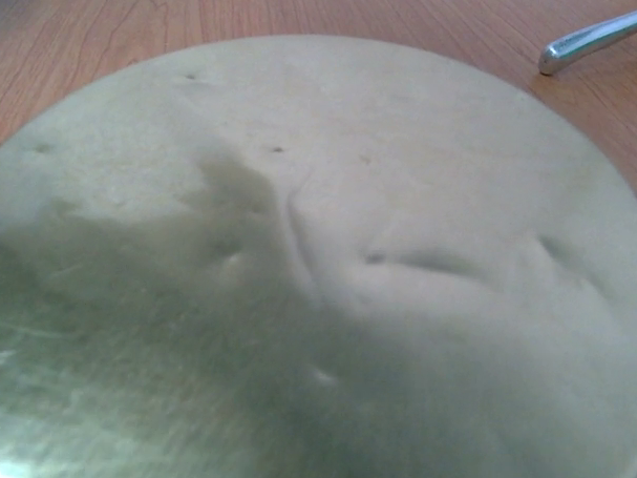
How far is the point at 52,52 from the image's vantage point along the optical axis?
0.212 meters

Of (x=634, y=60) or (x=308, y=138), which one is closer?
(x=308, y=138)

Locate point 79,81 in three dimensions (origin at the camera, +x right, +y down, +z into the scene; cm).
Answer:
(-11.3, -7.5, 19.4)

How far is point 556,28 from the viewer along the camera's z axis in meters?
0.235

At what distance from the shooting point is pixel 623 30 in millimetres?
192

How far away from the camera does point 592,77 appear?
199 millimetres

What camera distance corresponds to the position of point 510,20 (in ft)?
0.795

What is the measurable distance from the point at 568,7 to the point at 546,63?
0.313 ft

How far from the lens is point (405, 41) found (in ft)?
0.728

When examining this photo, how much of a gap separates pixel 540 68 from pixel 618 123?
47 millimetres

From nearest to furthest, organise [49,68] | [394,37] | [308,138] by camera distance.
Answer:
[308,138] → [49,68] → [394,37]

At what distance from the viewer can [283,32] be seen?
0.751ft

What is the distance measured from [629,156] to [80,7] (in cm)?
30.1

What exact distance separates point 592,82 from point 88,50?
0.832 ft

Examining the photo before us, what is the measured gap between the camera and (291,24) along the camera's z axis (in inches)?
9.26

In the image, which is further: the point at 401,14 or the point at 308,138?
the point at 401,14

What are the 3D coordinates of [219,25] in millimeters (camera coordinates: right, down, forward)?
(-56, -121, 234)
